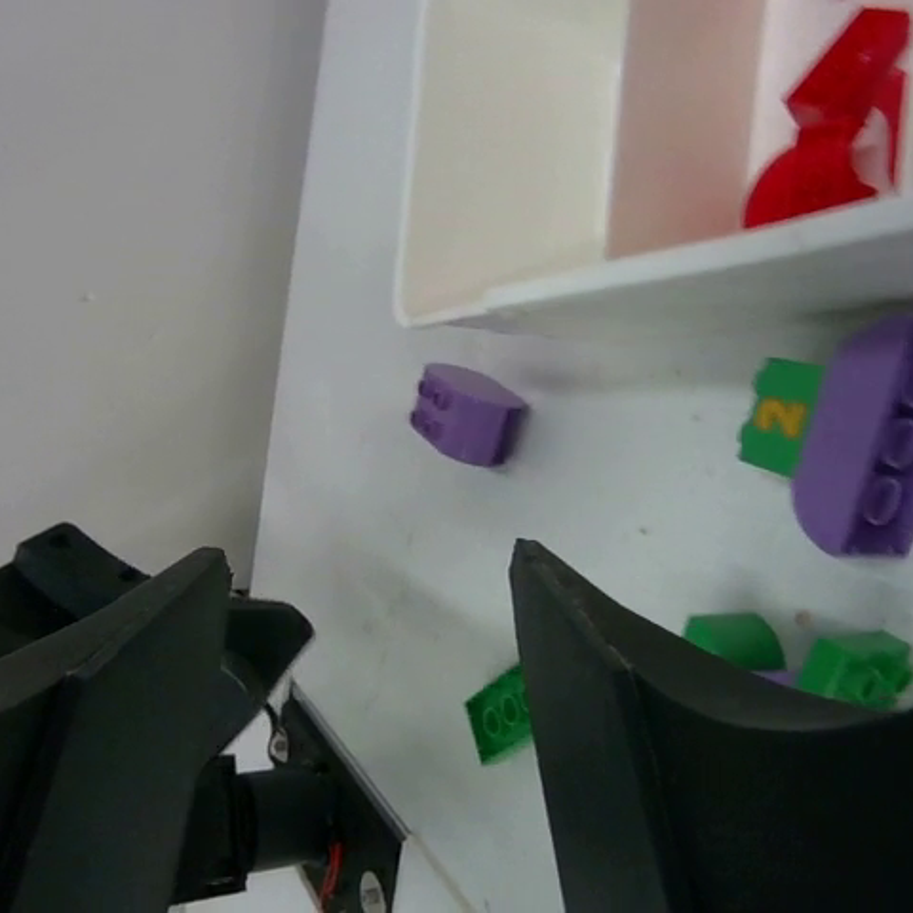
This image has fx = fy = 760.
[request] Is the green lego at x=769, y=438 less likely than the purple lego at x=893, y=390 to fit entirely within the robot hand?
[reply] No
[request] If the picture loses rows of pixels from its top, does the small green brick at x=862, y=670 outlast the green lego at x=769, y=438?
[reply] Yes
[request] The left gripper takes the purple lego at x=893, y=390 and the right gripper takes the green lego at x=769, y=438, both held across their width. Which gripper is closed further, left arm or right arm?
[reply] Right arm
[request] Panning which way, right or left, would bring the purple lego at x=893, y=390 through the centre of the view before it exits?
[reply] Right
